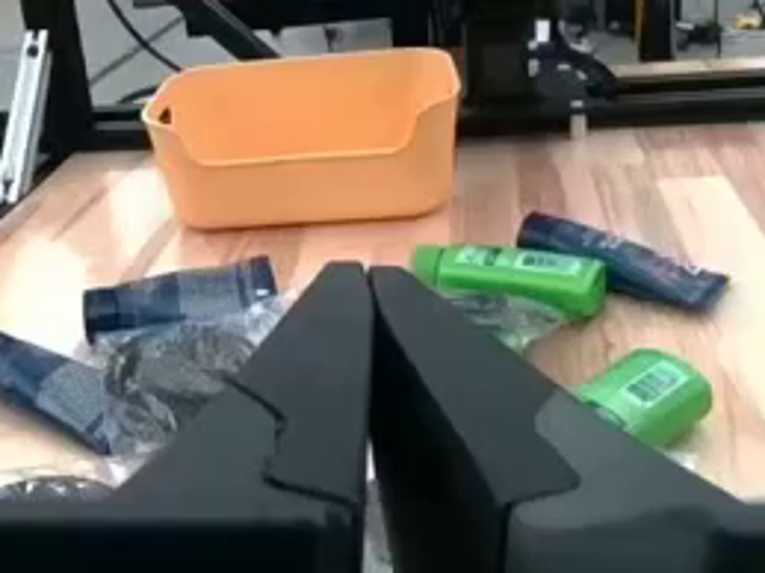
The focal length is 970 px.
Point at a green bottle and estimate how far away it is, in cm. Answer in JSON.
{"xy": [559, 282], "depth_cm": 47.0}
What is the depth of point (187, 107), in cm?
69.6
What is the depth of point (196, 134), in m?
0.70
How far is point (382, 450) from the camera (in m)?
0.09
